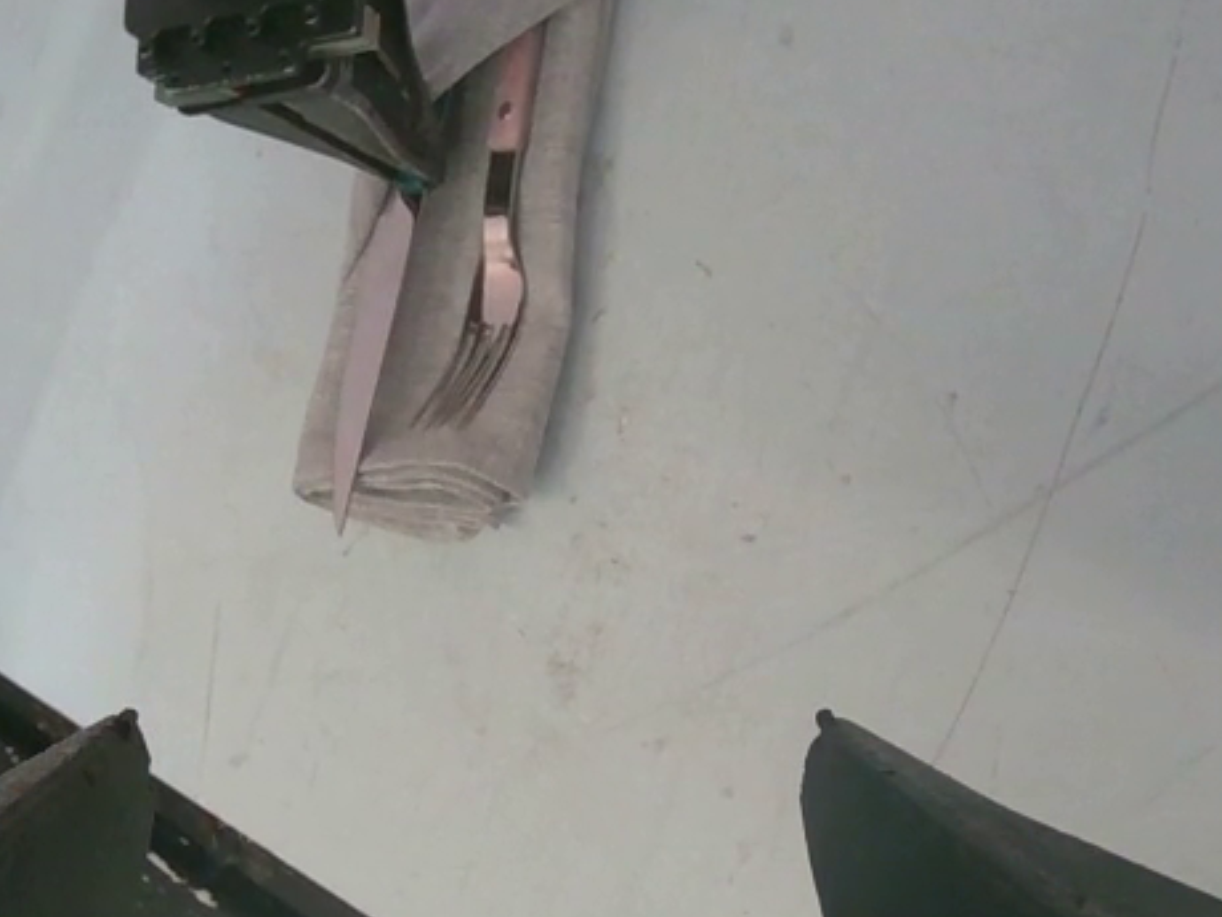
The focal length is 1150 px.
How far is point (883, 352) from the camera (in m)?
0.337
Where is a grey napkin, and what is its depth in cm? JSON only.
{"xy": [439, 485], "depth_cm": 36.8}
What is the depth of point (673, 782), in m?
0.352
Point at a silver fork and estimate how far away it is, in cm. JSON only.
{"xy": [495, 299], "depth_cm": 37.9}
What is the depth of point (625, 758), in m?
0.360
